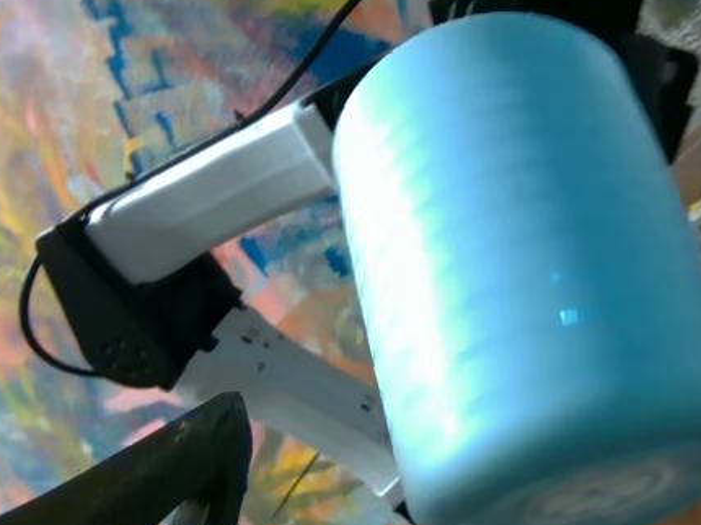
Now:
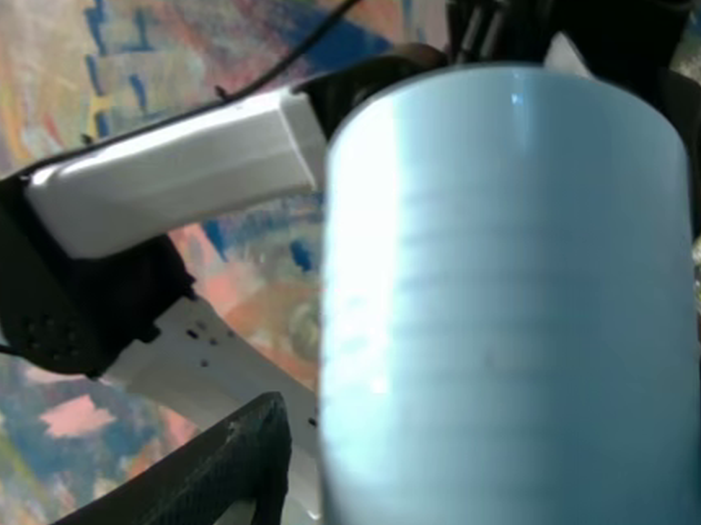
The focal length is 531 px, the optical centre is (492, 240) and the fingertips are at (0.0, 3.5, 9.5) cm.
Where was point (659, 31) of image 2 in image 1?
out of view
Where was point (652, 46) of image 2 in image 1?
[618, 11]
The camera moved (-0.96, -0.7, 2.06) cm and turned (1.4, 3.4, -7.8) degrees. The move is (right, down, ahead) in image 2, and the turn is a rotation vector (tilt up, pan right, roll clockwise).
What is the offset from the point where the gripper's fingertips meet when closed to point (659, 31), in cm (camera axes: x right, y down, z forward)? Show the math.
In image 1: out of view, so can't triangulate
Depth by eye ~ 17.6 cm
Right of the camera = (x - centre x) * depth / focal length = (659 - 492) * 17.6 / 531 = 5.5 cm
Down from the camera = (y - centre y) * depth / focal length = (31 - 240) * 17.6 / 531 = -6.9 cm
From the fingertips = (right, down, depth) - fingertips = (5.5, -6.9, 17.6) - (0.0, 3.5, 9.5) = (5.5, -10.4, 8.1) cm
Would closing now pinch that exact spot? no
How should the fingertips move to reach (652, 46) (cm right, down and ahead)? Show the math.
In image 1: (618, 11)
Lens distortion: small
Without the rotation = (618, 11) rotated by (-1.4, -3.4, 7.8) degrees = (612, 46)
Shift in x = 612 - 652 = -40 px
Pixels from centre = 612 - 492 = 120 px
Depth = (focal length * move right - pixels from centre * move ahead) / shift = (531 * (-0.96) - 120 * 2.06) / (-40) = (-509.76 - 247.2) / (-40) = -756.96 / (-40) = 18.9 cm
Right of the camera = (x - centre x) * depth / focal length = (652 - 492) * 18.9 / 531 = 5.7 cm
Down from the camera = (y - centre y) * depth / focal length = (46 - 240) * 18.9 / 531 = -6.9 cm
From the fingertips = (right, down, depth) - fingertips = (5.7, -6.9, 18.9) - (0.0, 3.5, 9.5) = (5.7, -10.4, 9.4) cm
Would closing now pinch that exact spot? no
